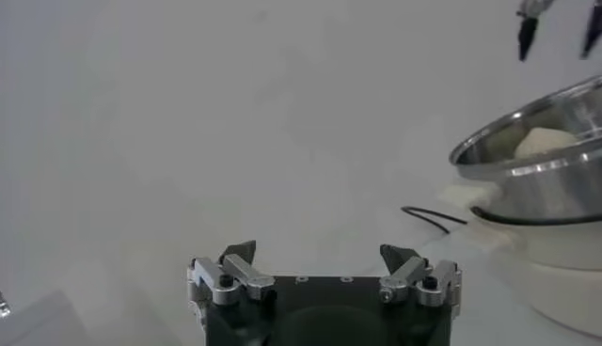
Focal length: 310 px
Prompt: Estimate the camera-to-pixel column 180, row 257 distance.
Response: 664 millimeters

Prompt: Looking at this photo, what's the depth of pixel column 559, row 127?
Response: 450 millimeters

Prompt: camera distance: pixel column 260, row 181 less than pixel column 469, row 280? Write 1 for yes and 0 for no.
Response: 0

